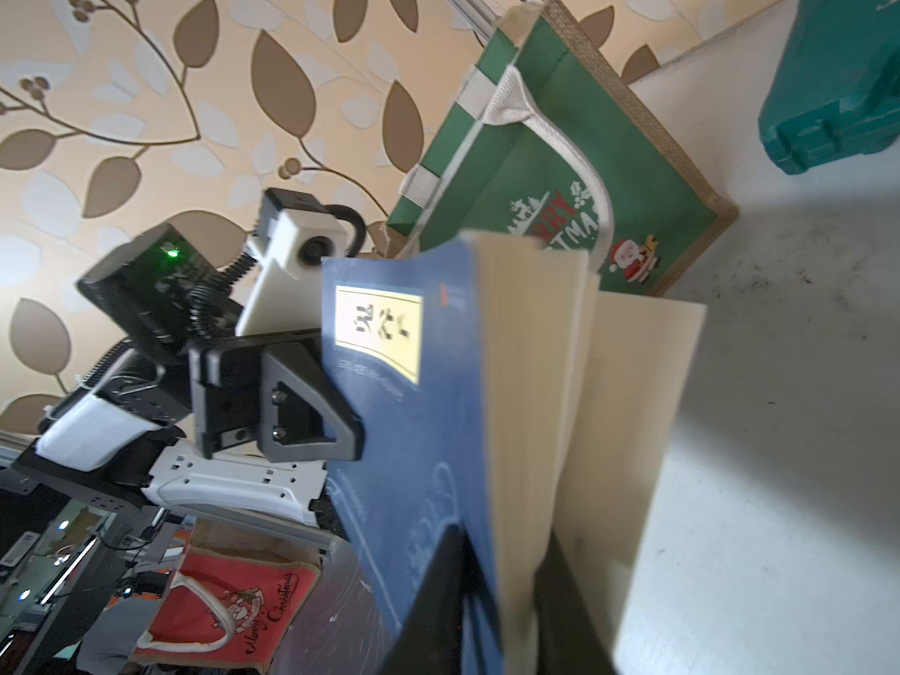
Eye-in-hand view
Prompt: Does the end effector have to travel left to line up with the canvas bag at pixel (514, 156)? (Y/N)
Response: N

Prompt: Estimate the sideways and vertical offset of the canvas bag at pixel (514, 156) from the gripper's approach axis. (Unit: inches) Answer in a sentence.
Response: The alignment correction needed for the canvas bag at pixel (514, 156) in the tool frame is 0.7 in right and 2.7 in up.

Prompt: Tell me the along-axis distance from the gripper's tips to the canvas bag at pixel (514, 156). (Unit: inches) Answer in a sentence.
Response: Depth-wise, along the approach, the canvas bag at pixel (514, 156) lies in front of the fingers by 10.3 in.

